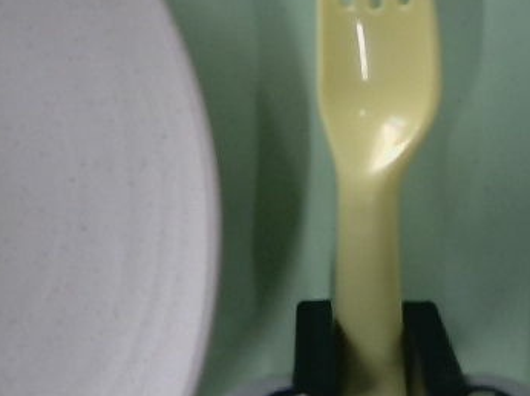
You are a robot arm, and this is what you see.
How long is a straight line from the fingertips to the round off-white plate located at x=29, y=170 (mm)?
87 millimetres away.

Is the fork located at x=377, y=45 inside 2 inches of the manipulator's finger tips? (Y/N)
N

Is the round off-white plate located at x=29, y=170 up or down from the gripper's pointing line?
It's up.

